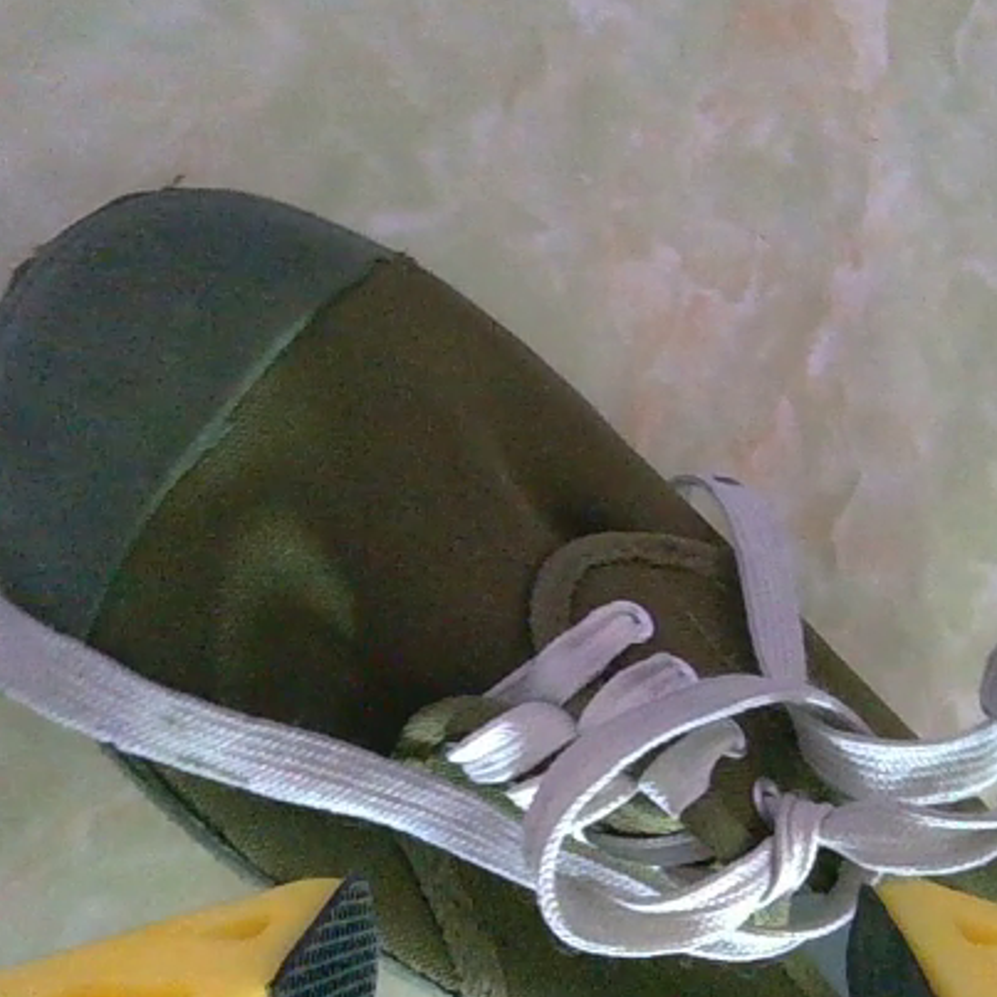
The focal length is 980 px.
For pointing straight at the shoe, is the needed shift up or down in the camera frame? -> up
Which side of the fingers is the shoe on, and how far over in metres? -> left 0.054 m
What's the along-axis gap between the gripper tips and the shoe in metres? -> ~0.070 m
